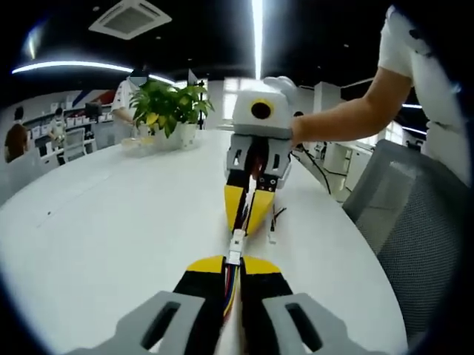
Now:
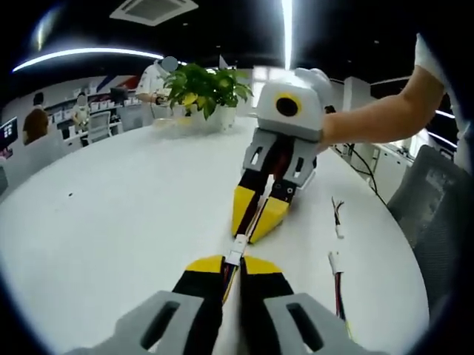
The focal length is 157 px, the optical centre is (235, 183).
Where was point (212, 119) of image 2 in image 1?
[173, 137]
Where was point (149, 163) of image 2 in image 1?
[114, 182]
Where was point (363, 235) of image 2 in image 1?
[301, 240]
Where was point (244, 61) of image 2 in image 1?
[216, 73]
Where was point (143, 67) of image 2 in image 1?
[118, 82]
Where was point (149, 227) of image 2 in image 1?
[108, 237]
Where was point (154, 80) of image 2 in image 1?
[127, 95]
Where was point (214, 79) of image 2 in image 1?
[174, 97]
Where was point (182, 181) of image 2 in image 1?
[137, 199]
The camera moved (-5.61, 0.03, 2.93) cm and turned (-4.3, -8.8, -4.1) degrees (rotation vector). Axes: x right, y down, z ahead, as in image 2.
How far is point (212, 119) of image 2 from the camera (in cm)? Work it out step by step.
Same point in image 1: (173, 137)
Lens distortion: too large to triangulate
Estimated depth ≈ 58.4 cm
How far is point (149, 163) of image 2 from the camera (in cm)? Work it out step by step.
Same point in image 1: (114, 182)
Lens distortion: too large to triangulate
Estimated depth ≈ 31.3 cm
